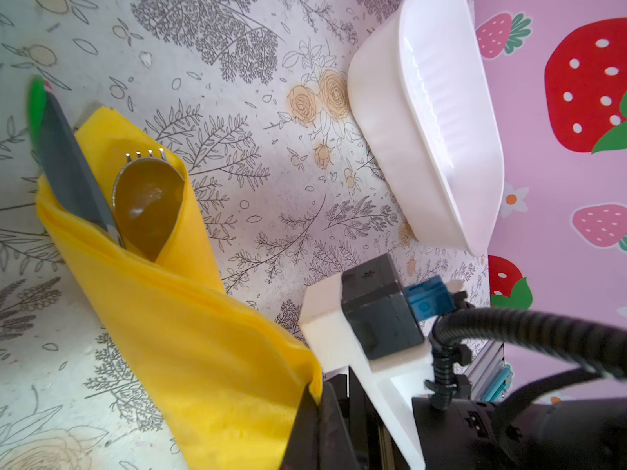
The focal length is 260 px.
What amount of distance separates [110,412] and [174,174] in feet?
0.385

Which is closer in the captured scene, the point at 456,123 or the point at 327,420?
the point at 327,420

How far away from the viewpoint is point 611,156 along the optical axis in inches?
15.66

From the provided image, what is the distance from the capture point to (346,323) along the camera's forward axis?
0.340ft

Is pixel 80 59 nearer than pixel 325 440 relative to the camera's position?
No

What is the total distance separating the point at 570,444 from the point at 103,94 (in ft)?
0.843

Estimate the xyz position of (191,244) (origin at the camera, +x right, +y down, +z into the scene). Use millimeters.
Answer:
(-66, 5, 144)

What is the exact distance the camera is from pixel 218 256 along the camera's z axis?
168 millimetres

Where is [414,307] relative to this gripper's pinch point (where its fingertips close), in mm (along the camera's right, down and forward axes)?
(41, -26, 17)

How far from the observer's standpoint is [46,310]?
119 mm

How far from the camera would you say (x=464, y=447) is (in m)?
0.126

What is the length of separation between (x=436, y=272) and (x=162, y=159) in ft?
1.119

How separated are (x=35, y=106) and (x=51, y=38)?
0.031m

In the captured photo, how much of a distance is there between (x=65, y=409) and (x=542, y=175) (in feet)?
2.130

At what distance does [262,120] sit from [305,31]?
0.087 meters

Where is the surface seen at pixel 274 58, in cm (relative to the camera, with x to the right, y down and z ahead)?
(-2.8, -12.0, 19.9)

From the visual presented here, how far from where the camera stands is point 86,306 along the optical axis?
0.127 m

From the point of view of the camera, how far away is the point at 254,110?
0.187 meters

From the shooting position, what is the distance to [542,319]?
0.070 m

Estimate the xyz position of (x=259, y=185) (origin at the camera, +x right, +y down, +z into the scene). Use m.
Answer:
(-0.038, -0.032, 0.188)

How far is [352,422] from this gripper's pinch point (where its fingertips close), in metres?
0.059

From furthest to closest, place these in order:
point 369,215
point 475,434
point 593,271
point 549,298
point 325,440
point 549,298
point 593,271
point 369,215
point 475,434
point 325,440

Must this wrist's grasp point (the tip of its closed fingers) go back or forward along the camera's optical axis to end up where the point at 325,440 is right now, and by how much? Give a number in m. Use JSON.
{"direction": "back", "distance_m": 0.026}

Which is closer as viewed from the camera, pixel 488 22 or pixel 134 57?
pixel 134 57

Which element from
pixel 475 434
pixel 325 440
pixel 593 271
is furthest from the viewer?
pixel 593 271

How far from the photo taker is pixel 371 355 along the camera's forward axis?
0.352 feet

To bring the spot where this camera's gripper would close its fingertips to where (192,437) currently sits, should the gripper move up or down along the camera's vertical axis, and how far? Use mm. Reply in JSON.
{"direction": "down", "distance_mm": 47}
